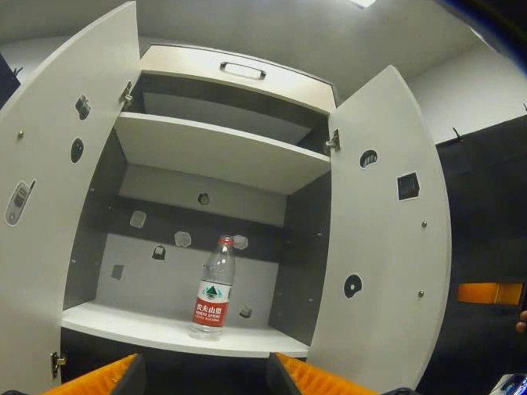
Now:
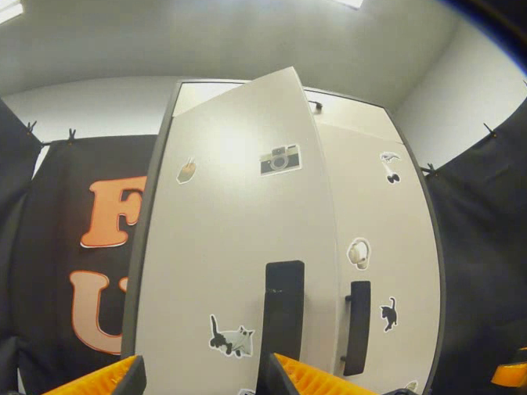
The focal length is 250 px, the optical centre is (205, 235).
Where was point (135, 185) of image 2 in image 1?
hidden
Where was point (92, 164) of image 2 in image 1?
hidden
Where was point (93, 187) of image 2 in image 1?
hidden
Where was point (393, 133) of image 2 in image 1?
[330, 105]
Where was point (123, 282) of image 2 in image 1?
hidden
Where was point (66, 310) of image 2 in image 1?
hidden
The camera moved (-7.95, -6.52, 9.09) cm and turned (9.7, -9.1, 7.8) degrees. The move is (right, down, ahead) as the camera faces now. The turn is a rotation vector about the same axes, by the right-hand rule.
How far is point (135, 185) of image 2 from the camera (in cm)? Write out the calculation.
Match in image 1: hidden, so can't triangulate
Depth by eye ≈ 91.5 cm
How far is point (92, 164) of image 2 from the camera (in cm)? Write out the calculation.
Match in image 1: hidden, so can't triangulate
Depth by eye ≈ 96.3 cm
